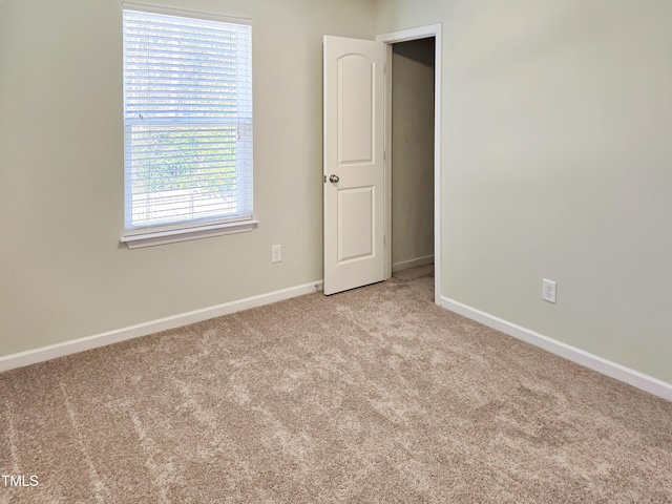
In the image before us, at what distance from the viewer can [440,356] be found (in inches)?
114

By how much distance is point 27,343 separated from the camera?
2.78 metres

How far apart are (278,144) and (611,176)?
217 cm

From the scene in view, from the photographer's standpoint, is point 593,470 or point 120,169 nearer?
point 593,470

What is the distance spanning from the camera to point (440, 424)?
2.22 meters

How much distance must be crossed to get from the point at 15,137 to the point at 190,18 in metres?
1.25

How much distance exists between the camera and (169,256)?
325 cm

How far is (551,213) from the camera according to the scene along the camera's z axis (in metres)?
2.87

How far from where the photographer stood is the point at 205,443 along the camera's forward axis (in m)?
2.09

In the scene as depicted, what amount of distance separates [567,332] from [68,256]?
2917 mm

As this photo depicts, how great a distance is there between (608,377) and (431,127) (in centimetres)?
277

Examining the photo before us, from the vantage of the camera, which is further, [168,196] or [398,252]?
[398,252]

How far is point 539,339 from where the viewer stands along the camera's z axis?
9.91ft

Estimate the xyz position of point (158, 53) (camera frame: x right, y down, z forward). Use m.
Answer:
(-1.08, -1.21, 3.01)

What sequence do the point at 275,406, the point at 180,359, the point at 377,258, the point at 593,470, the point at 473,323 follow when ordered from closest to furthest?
1. the point at 593,470
2. the point at 275,406
3. the point at 180,359
4. the point at 473,323
5. the point at 377,258

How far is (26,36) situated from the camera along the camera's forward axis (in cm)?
257

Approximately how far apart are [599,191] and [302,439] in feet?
6.45

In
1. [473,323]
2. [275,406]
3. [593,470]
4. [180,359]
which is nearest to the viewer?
[593,470]

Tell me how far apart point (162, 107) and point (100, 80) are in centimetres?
38

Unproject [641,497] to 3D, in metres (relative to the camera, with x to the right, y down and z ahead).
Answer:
(1.09, 0.88, 1.77)

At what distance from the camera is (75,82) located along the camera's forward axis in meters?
2.74

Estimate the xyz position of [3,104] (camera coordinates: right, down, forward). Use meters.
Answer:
(-1.71, -0.76, 2.55)

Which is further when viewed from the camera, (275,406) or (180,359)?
(180,359)
